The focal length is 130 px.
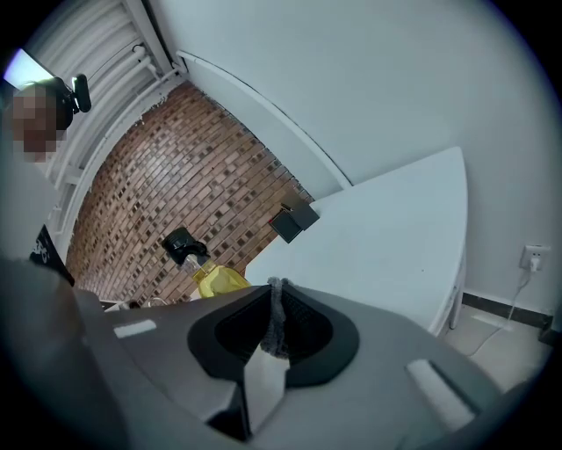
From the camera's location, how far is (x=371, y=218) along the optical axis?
0.238 meters

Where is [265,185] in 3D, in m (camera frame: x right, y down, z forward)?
(-0.096, -0.242, 0.856)

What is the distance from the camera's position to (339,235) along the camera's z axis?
29.2 cm

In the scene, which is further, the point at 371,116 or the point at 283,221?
the point at 283,221

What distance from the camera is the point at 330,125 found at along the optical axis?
14.52 inches

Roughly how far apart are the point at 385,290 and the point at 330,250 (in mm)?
158

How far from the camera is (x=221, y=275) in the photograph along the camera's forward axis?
11.7 centimetres

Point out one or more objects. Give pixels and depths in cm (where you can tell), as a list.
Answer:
- bottle (211, 279): 11.2 cm
- cloth (274, 321)

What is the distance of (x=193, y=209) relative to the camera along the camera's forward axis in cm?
77.9

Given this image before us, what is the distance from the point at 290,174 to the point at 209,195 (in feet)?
1.840

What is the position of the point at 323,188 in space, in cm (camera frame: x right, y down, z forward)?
(24.1, -18.2, 70.0)

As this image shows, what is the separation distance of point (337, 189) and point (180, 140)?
3.667ft

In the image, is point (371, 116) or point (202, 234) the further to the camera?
point (202, 234)

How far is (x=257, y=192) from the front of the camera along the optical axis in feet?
2.787

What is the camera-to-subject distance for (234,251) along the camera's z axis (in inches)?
32.55

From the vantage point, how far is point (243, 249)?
2.745 ft

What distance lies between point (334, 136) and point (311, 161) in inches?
8.17

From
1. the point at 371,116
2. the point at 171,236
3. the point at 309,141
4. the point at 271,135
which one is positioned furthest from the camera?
the point at 271,135
